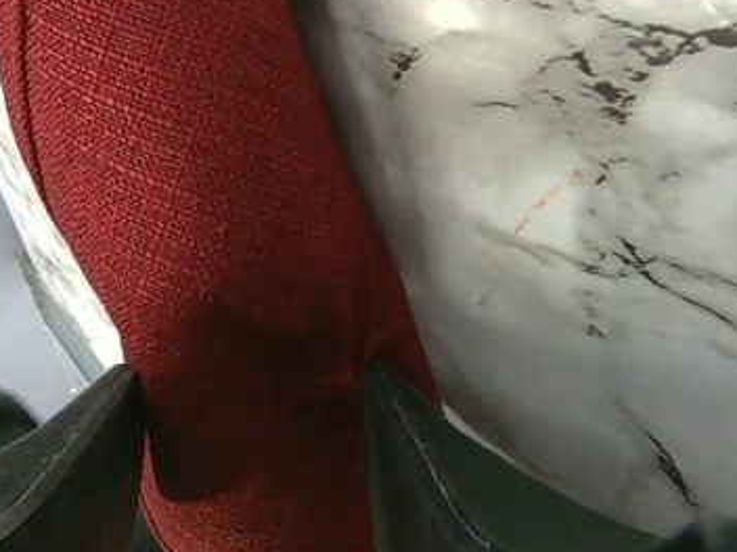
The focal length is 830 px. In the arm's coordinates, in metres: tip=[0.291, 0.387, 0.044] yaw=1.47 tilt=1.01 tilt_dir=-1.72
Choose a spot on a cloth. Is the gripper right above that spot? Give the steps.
Cloth: pixel (176, 134)
Where the gripper would land: (252, 384)
Error right in the image ~ -0.011 m
Error up in the image ~ 0.050 m
Image right, in the arm's axes = (cos(yaw), sin(yaw)) = (cos(1.47), sin(1.47)) = (0.101, 0.995)
Image up, in the arm's axes = (-sin(yaw), cos(yaw)) = (-0.995, 0.101)
Move = error right * image right + error up * image up = -0.011 * (0.101, 0.995) + 0.050 * (-0.995, 0.101) = (-0.051, -0.006) m
Goal = tip + move = (0.291, 0.387) + (-0.051, -0.006) = (0.240, 0.381) m
Length of the move = sqrt((-0.051)**2 + (-0.006)**2) = 0.051 m
Lined up (within 0.02 m)? 0.051 >= 0.02, so no
